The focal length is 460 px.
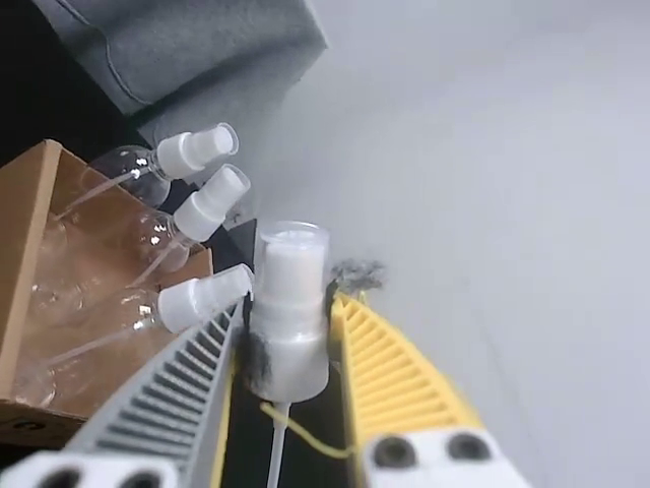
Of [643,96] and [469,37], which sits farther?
[469,37]

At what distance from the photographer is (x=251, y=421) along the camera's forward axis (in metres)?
0.458

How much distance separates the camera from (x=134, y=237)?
0.916ft

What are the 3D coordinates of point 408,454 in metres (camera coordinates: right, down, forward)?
(0.016, 0.035, 0.076)

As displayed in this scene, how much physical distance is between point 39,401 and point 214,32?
51.6cm

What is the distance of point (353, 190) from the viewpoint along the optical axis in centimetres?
93.7

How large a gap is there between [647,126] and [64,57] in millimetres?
770

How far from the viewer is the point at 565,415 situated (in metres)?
0.607

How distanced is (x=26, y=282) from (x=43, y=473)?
200 millimetres

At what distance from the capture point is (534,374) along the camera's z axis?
64.4 cm

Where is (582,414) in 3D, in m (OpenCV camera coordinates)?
(0.346, 0.222, 0.595)

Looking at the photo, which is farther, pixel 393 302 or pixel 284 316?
pixel 393 302

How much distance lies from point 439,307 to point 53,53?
2.027 feet

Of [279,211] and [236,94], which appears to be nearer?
[236,94]

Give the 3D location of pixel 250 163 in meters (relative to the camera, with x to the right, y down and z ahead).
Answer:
(-0.152, -0.190, 1.122)

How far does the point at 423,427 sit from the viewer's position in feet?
0.278

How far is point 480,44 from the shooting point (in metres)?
0.847

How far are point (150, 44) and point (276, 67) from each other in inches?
7.51

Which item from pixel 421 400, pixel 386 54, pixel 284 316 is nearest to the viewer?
pixel 421 400

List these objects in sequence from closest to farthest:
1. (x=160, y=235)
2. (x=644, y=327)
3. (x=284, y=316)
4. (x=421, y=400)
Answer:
(x=421, y=400) → (x=284, y=316) → (x=160, y=235) → (x=644, y=327)

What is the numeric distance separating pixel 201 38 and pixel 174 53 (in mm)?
43

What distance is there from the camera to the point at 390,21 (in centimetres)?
91.8

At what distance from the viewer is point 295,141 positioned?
1.052m
